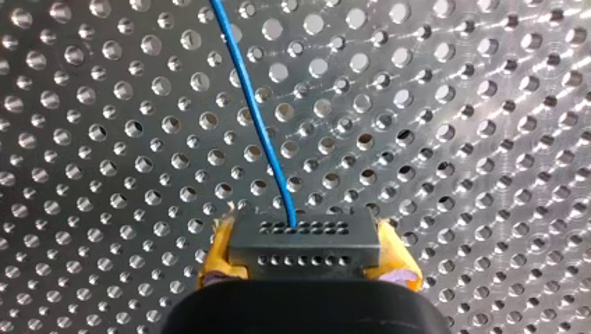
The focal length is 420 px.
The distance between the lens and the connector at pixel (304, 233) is 12.0cm.
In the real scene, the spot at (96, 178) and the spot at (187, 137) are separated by 5.8cm, point to point.
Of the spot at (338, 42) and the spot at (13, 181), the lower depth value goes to the spot at (338, 42).
